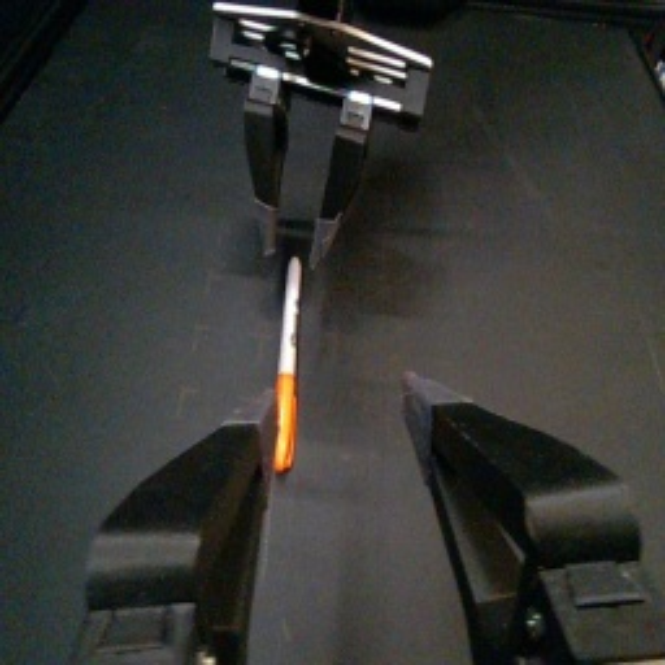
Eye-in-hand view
distance from camera to the spot at pixel (53, 289) ... 13 in
the spot at pixel (432, 297) depth (from camera) ... 13 in
the spot at pixel (211, 346) observed depth ... 12 in
camera range to the spot at pixel (354, 40) ... 9 in
